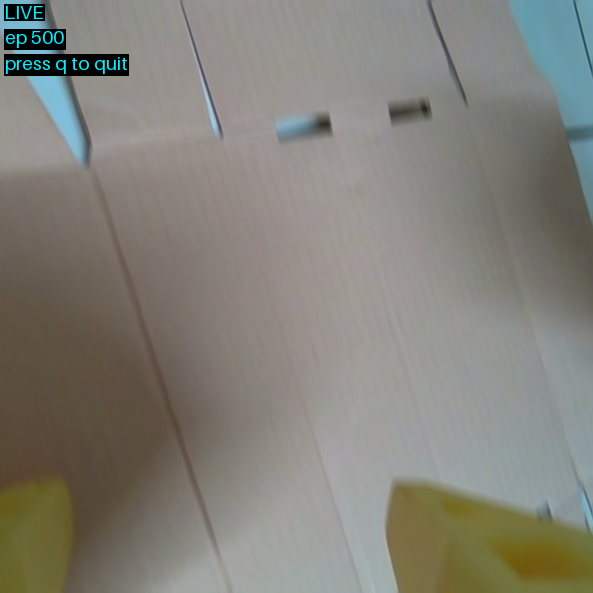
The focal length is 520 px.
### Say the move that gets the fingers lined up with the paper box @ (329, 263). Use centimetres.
right: 2.9 cm, then up: 1.9 cm

